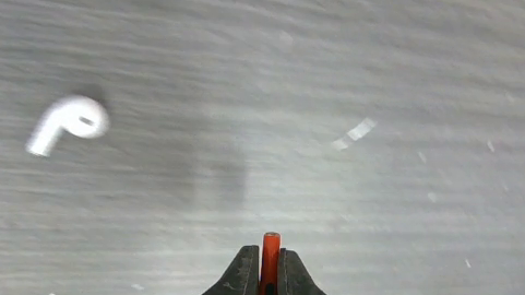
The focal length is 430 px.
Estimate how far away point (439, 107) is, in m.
0.215
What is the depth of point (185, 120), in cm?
18.4
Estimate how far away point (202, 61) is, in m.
0.178
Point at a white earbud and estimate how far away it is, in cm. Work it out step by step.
Position in the image: (78, 115)
Opposite edges: (31, 136), (104, 108)
Size in pixels = sqrt((104 - 31)^2 + (136 - 108)^2) = 78 px
Physical size: about 3.1 cm
Distance from the camera = focal length * physical size / size in pixels = 430 * 3.1 / 78 = 17.1 cm
